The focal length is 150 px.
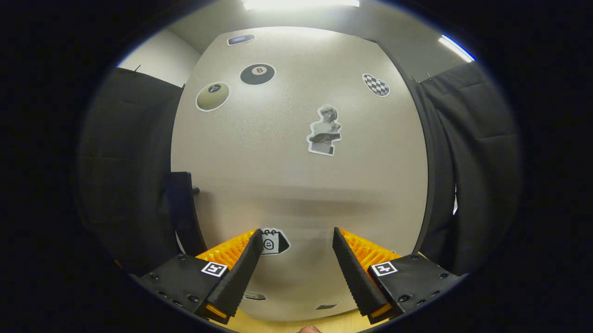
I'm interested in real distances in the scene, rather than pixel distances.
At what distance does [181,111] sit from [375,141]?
0.850ft

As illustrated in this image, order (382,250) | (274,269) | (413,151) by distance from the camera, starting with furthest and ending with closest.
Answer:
(413,151) > (274,269) > (382,250)

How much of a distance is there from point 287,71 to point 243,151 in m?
0.14

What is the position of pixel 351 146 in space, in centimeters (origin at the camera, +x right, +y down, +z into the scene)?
(6.4, -3.1, 16.3)

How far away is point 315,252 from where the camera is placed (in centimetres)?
14.5

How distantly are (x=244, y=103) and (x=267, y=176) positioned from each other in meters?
0.10

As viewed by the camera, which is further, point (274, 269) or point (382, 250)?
point (274, 269)

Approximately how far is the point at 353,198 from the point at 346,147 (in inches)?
2.63

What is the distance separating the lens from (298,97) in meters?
0.16

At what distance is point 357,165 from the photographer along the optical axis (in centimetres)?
16.2

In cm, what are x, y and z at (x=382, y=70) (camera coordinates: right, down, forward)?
(17.5, -23.0, 19.6)

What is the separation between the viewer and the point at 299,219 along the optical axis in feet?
0.48

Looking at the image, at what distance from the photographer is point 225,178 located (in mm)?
138

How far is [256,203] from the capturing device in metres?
0.14

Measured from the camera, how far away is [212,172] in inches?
5.36

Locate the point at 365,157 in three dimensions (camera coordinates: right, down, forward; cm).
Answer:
(8.2, -1.6, 16.5)

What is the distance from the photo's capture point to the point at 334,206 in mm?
153

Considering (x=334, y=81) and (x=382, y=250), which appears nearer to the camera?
(x=382, y=250)

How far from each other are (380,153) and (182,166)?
24.3 centimetres

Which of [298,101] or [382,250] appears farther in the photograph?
[298,101]

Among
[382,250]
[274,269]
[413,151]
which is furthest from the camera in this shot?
[413,151]

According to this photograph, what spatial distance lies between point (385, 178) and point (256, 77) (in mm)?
227

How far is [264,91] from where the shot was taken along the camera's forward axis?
15.2cm
